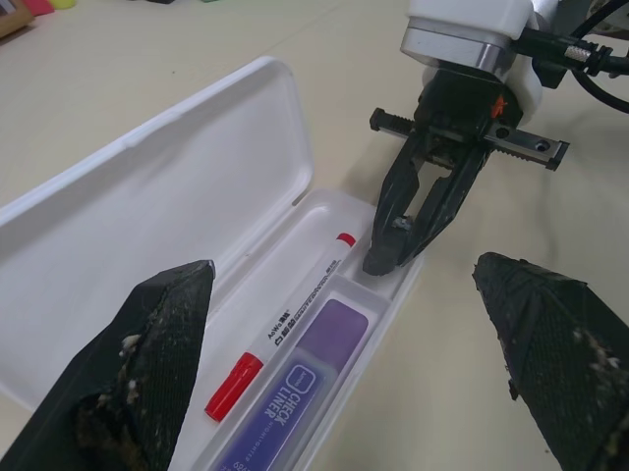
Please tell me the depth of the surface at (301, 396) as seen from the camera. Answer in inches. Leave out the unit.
7.4
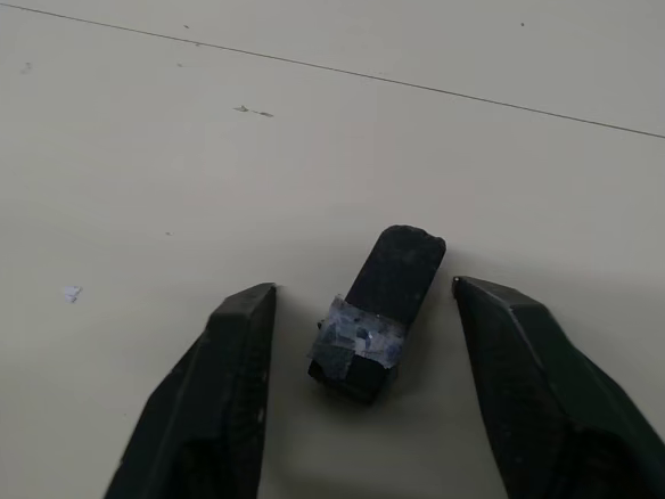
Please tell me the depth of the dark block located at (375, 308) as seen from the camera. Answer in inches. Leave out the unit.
3.5
